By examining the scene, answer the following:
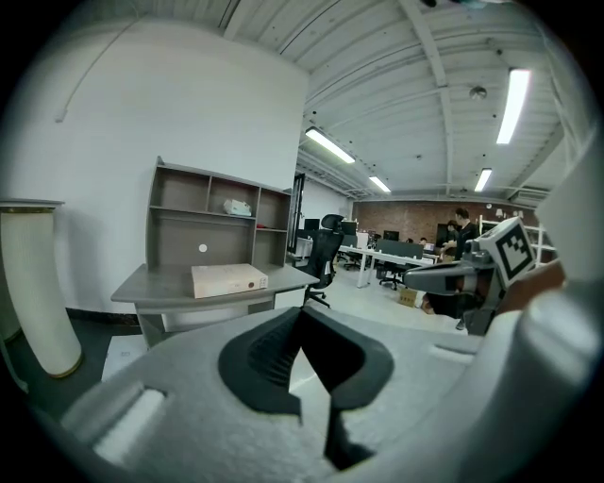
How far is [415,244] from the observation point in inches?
75.86

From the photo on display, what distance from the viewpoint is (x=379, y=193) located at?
4841 millimetres

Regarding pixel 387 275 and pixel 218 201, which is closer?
pixel 218 201

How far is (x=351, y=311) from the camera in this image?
1.767m

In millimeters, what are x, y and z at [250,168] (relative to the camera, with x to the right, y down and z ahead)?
(-368, -517, 929)

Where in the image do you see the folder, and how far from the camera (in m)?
(228, 278), 0.556 m

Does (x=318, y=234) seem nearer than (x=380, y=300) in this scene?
Yes

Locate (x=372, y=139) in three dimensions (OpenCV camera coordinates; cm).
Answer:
(135.0, -194.6, 223.9)

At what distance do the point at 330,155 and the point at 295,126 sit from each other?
2.260 meters

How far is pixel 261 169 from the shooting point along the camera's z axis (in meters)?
0.985

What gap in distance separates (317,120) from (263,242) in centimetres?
231.8

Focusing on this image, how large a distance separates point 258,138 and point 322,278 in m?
1.520

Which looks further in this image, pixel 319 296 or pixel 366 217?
pixel 366 217

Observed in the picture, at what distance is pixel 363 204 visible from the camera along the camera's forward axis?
538.6 centimetres

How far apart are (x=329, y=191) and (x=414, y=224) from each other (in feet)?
10.485

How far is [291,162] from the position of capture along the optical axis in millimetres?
1136

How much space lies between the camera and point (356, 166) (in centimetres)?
317.6

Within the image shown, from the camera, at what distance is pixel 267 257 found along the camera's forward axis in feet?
3.658
